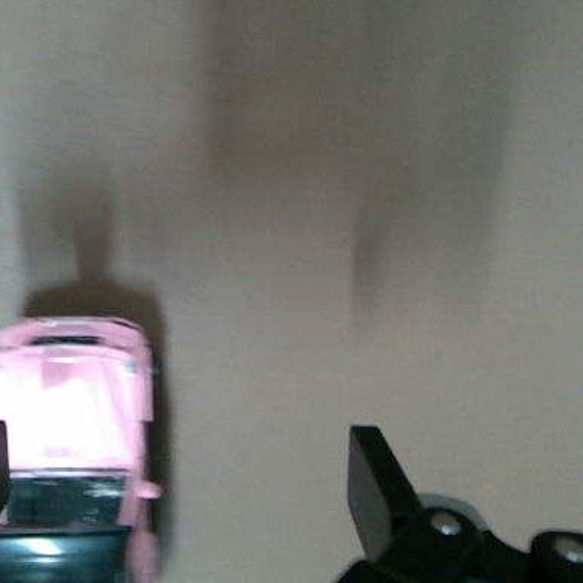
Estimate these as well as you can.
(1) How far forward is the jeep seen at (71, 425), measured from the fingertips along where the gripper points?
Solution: 1.5 centimetres or so.
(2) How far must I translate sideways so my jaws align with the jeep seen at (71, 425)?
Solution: 3.6 centimetres to the left or so.
